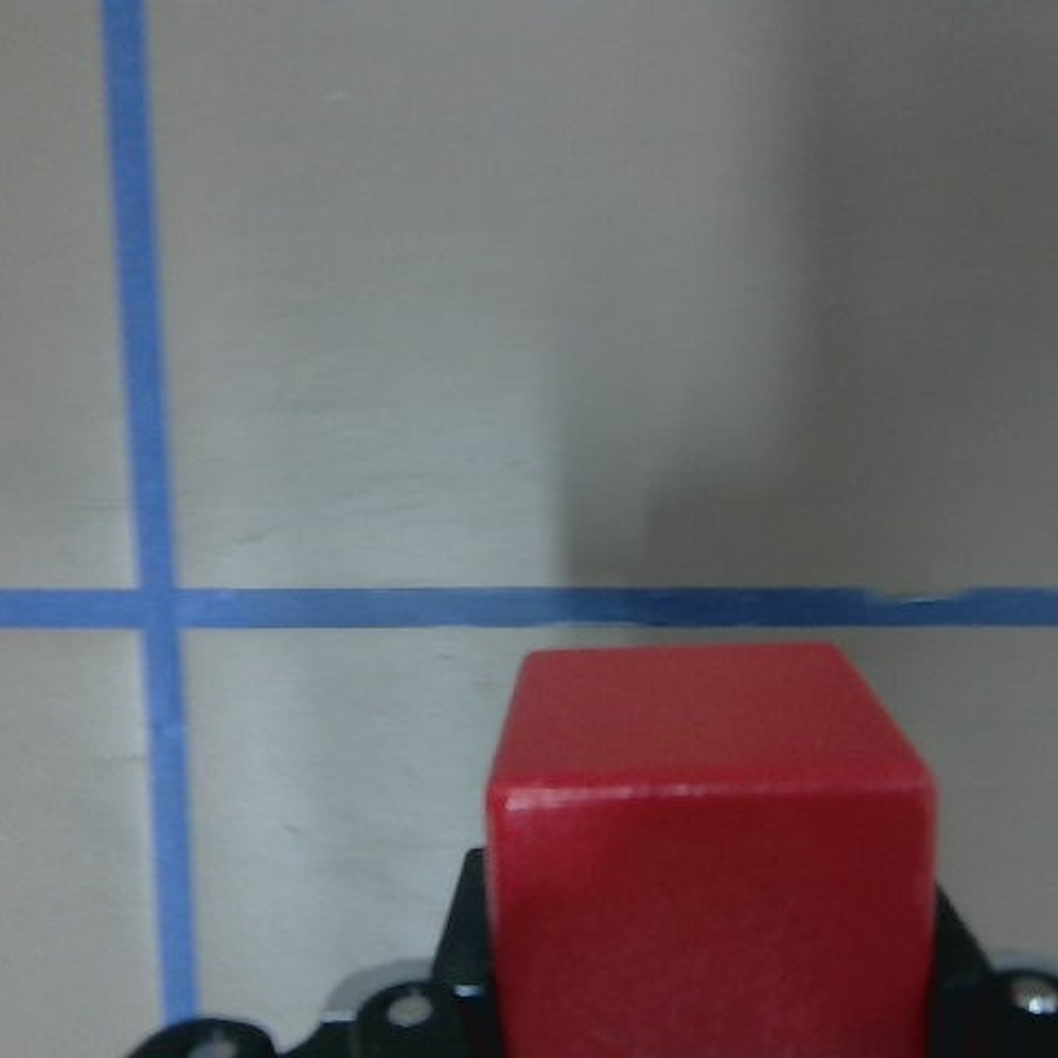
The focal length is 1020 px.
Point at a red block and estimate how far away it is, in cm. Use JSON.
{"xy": [713, 814], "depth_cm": 11.3}
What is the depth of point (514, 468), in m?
0.264
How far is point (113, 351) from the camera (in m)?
0.259
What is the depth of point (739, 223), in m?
0.254
